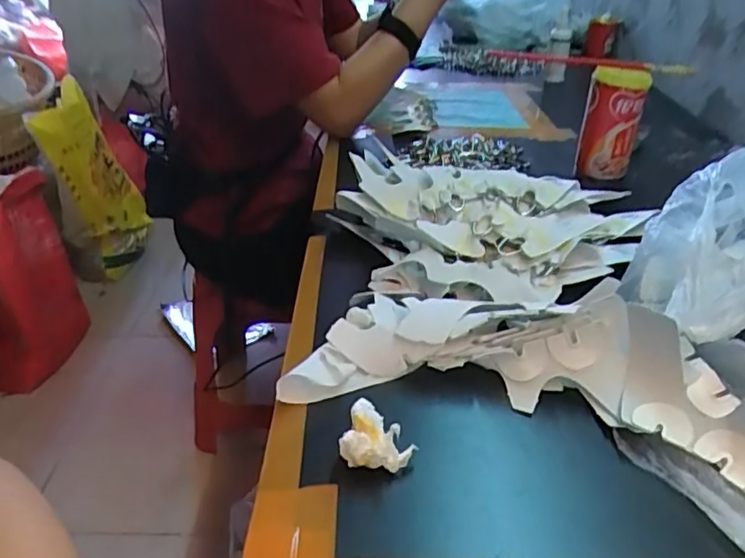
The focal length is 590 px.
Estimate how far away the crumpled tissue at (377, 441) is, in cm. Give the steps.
Endpoints: (350, 409), (411, 457)
Actual span ≈ 4.8 cm
Span in the image = √((411 − 350)² + (457 − 409)²) = 78 px
Distance from the camera = focal length × actual span ÷ span in the image = 590 × 4.8 ÷ 78 = 36.3 cm
